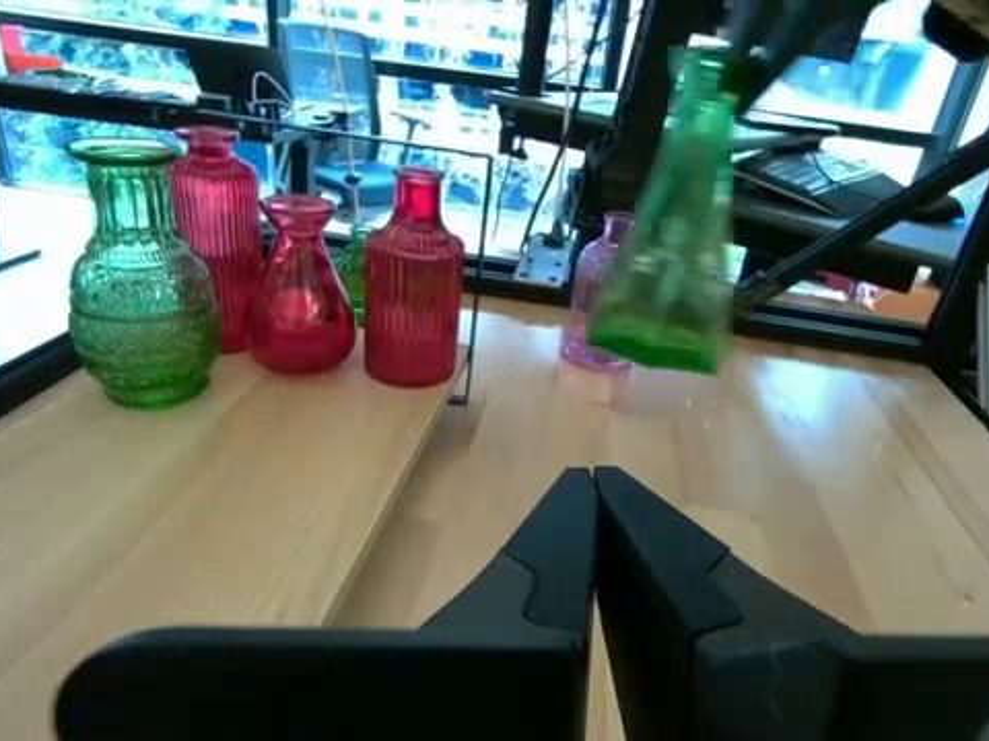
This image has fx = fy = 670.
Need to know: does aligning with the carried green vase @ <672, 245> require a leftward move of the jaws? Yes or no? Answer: no
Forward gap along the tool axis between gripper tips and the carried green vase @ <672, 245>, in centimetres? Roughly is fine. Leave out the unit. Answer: 18
